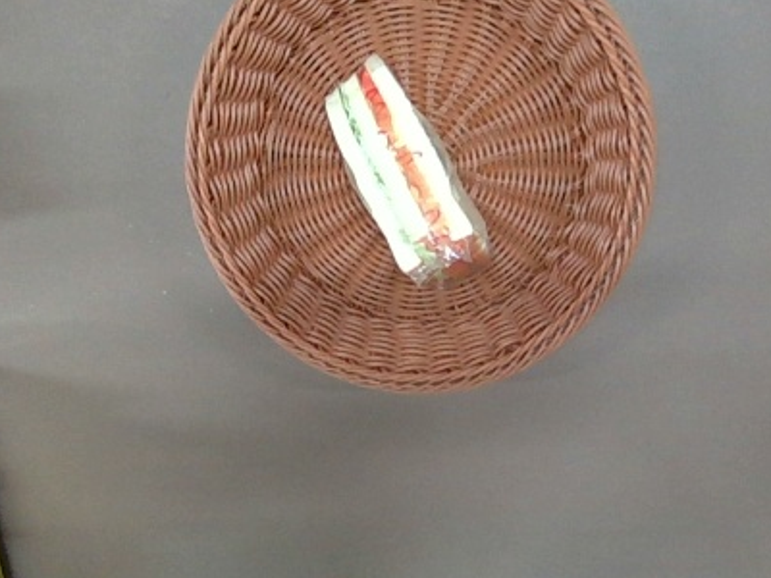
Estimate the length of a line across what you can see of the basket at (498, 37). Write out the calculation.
True span ≈ 28.9 cm
Opposite edges: (224, 19), (615, 280)
Span in the image = √((615 − 224)² + (280 − 19)²) = 470 px
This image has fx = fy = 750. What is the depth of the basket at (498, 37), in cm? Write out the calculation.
Depth = focal length × true span ÷ span in the image = 750 × 28.9 ÷ 470 = 46.1 cm
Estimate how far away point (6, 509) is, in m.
0.62
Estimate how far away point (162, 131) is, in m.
0.52
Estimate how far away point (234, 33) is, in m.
0.44
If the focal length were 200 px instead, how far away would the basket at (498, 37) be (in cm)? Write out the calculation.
Depth = focal length × true span ÷ span in the image = 200 × 28.9 ÷ 470 = 12.3 cm
